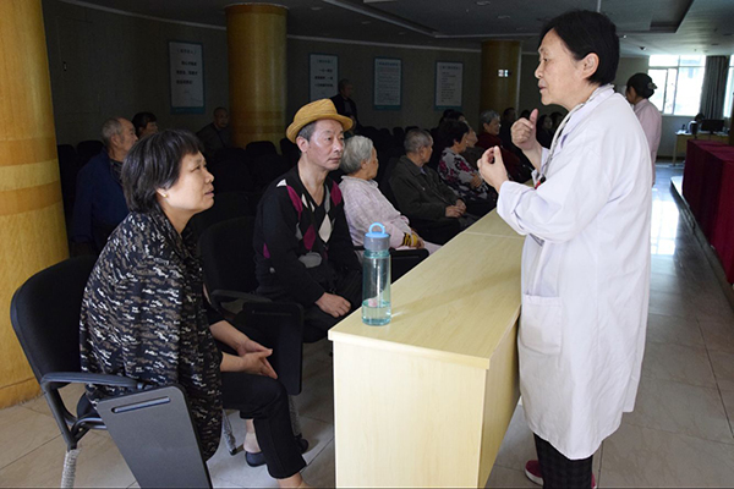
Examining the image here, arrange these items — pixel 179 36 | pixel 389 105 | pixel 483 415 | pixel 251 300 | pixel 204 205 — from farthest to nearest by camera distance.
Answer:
1. pixel 389 105
2. pixel 179 36
3. pixel 251 300
4. pixel 204 205
5. pixel 483 415

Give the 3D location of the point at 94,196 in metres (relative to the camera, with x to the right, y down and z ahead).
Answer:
(-1.60, -0.28, 3.48)

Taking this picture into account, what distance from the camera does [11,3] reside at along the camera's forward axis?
8.09 feet

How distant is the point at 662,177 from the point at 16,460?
1165 centimetres

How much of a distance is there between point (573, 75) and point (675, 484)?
1545mm

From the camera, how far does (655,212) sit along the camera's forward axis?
7.45 m

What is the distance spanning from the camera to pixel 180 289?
159cm

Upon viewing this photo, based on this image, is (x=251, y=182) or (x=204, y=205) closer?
(x=204, y=205)

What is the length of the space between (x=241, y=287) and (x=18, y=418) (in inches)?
43.5

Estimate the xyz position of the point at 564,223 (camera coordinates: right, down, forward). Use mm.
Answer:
(480, -52, 1439)

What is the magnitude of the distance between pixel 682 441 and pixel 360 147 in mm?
1955

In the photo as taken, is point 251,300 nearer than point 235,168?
Yes

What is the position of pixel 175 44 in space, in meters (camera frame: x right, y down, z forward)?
(-2.83, -2.95, 8.76)

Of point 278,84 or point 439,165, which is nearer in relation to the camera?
point 439,165

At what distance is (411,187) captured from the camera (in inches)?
151

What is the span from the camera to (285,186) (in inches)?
94.7

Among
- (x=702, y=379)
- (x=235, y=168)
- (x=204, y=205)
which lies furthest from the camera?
(x=235, y=168)

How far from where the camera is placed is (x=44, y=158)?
270cm

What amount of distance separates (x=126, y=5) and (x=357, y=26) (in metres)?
3.62

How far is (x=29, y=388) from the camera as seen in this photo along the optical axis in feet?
8.91

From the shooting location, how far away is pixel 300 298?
2.42m

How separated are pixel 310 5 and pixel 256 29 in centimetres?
79

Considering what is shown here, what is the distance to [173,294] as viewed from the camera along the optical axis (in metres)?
1.58
